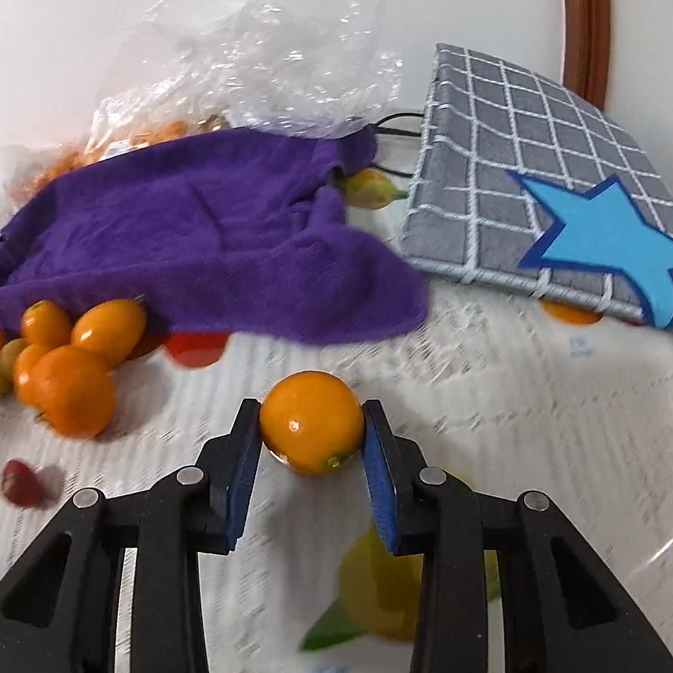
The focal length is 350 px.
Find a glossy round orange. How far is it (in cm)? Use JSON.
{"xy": [311, 422], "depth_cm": 10.1}
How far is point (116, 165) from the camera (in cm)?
30.6
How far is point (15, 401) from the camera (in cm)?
15.3
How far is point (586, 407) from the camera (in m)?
0.115
